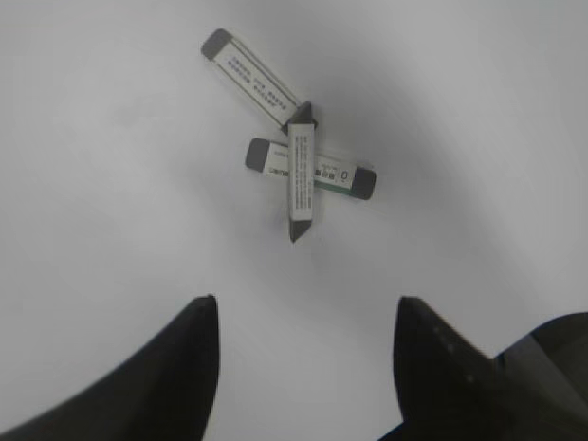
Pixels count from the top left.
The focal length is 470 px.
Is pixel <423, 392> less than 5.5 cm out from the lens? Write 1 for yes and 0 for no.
0
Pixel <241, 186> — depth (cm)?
approx. 21.1 cm
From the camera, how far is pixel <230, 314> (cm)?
approx. 22.3 cm
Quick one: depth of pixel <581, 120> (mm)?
approx. 225 mm
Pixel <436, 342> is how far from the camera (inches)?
approx. 3.7 in
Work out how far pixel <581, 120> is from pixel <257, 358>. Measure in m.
approx. 0.195 m
